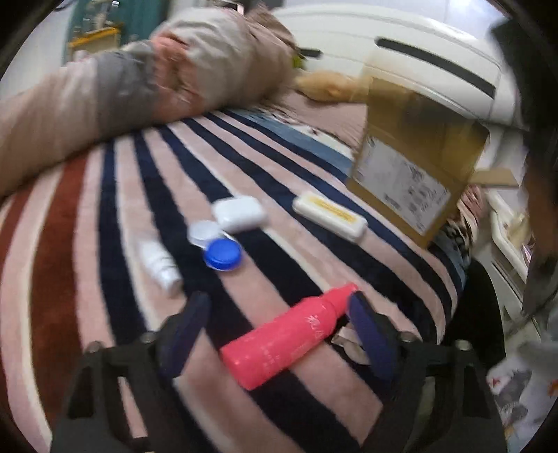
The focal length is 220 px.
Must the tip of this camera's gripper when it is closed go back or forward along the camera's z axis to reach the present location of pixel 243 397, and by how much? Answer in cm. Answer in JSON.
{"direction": "back", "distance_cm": 2.5}

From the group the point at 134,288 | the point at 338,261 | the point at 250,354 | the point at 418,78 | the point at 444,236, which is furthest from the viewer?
the point at 418,78

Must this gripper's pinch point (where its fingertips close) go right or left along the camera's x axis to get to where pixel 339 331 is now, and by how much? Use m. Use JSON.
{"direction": "right", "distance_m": 0.043}

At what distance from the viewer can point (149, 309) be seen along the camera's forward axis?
0.14 meters

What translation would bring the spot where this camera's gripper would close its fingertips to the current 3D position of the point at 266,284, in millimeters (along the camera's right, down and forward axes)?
(-10, 5, 42)

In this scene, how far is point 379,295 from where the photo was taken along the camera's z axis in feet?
0.58

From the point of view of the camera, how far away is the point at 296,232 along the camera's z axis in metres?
0.22

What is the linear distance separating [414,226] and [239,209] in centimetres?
22.0

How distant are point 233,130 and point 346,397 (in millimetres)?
492

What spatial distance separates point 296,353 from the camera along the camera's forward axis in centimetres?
11.4

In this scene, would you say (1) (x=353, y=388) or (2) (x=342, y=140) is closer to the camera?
(1) (x=353, y=388)

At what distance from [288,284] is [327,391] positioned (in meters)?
0.09

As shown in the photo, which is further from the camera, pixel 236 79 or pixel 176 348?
pixel 236 79

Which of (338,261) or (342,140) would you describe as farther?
(342,140)

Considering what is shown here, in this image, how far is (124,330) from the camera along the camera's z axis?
0.12m

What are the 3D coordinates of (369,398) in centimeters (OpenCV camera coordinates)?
(6.6, 11.8, 11.1)

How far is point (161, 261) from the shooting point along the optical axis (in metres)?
0.15

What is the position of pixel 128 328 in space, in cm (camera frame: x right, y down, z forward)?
(-11.1, 6.9, 11.9)

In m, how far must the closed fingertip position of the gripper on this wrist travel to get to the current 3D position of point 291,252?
0.08

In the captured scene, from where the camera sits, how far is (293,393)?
0.11 meters

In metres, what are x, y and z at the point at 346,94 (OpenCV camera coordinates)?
(0.189, -0.388, 0.474)

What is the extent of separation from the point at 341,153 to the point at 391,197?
0.636 ft

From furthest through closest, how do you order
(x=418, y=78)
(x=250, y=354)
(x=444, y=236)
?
1. (x=418, y=78)
2. (x=444, y=236)
3. (x=250, y=354)

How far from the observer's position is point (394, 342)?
7.0 cm

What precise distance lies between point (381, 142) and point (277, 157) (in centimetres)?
17.8

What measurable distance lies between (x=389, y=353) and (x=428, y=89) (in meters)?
0.89

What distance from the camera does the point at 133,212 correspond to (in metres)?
0.21
